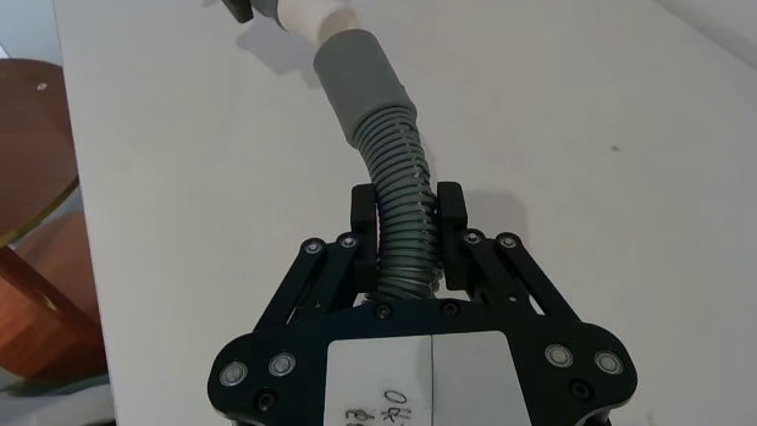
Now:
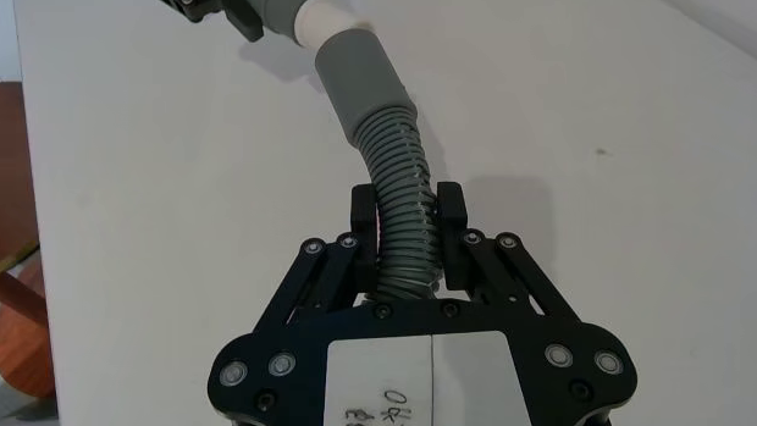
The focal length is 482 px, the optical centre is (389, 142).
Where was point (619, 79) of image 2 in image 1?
[635, 80]
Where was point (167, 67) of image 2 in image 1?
[201, 45]
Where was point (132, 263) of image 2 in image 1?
[168, 225]
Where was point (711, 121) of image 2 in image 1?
[720, 123]
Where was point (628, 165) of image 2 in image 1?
[642, 158]
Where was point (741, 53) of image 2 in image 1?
[749, 62]
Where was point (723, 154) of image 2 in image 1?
[731, 153]
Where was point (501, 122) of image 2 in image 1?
[523, 113]
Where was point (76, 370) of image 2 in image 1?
[116, 322]
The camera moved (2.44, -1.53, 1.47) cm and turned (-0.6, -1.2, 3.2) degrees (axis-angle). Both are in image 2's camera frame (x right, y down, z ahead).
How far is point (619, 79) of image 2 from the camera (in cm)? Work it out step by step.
In image 1: (635, 80)
Lens distortion: small
Without the rotation = (635, 80) rotated by (0.6, 1.2, -3.2) degrees = (644, 60)
Parallax in x = 644 − 619 = 25 px
Pixels from centre = 644 − 389 = 255 px
Depth = (focal length × move right − pixels from centre × move ahead) ÷ parallax = (482 × 2.44 − 255 × 1.47) ÷ 25 = (1176.08 − 374.85) ÷ 25 = 801.23 ÷ 25 = 32.0 cm
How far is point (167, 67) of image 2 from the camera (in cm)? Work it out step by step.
In image 1: (201, 45)
Lens distortion: small
Without the rotation = (201, 45) rotated by (0.6, 1.2, -3.2) degrees = (207, 51)
Parallax in x = 207 − 167 = 40 px
Pixels from centre = 207 − 389 = -182 px
Depth = (focal length × move right − pixels from centre × move ahead) ÷ parallax = (482 × 2.44 − (-182) × 1.47) ÷ 40 = (1176.08 − (-267.54)) ÷ 40 = 1443.62 ÷ 40 = 36.1 cm
